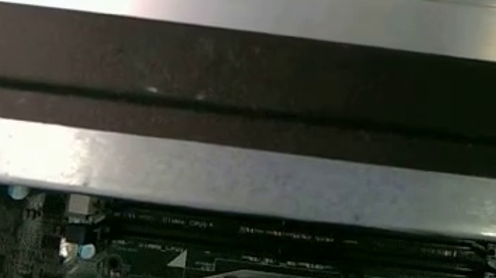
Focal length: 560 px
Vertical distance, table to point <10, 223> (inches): 0.8
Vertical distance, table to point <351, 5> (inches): 0.0
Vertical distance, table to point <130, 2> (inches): 0.0
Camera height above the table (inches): 9.0
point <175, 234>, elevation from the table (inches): 0.9
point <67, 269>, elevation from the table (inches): 0.9
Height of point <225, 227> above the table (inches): 1.1
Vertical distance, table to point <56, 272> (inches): 0.9
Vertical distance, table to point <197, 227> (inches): 0.9
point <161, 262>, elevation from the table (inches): 0.9
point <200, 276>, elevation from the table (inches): 0.9
